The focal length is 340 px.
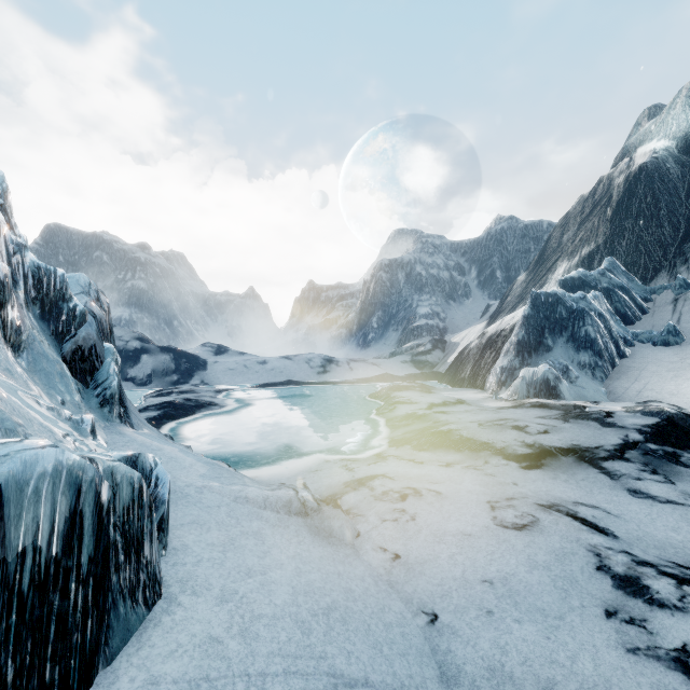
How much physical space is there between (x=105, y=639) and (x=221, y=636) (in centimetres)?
94

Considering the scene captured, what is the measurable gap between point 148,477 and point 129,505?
1490 mm

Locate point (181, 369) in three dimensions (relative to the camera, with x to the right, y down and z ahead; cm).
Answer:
(-1633, 243, 3450)

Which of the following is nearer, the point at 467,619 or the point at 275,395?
the point at 467,619

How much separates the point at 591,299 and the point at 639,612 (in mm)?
26107

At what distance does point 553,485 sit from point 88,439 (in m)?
9.79

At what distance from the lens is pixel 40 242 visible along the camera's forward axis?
72.9 meters

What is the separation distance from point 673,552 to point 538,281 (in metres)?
38.9

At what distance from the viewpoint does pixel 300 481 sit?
923 centimetres

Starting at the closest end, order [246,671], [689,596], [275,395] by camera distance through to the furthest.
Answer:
[246,671] → [689,596] → [275,395]

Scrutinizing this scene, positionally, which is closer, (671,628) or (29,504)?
(29,504)

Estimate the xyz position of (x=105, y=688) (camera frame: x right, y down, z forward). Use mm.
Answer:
(-1495, 2140, 2150)

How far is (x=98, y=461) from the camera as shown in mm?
2521

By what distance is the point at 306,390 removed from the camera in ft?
101

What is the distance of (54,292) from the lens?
26.2 ft

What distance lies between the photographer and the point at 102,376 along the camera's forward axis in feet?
26.5

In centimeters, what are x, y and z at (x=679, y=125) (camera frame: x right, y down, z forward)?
(3860, -2530, 3978)

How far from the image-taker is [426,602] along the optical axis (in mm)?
4293

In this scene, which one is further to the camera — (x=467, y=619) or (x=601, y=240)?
(x=601, y=240)

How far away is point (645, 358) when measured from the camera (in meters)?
21.4

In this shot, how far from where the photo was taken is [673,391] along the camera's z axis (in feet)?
58.3

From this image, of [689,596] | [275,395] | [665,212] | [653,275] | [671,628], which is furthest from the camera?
[665,212]

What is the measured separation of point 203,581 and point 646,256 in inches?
1682
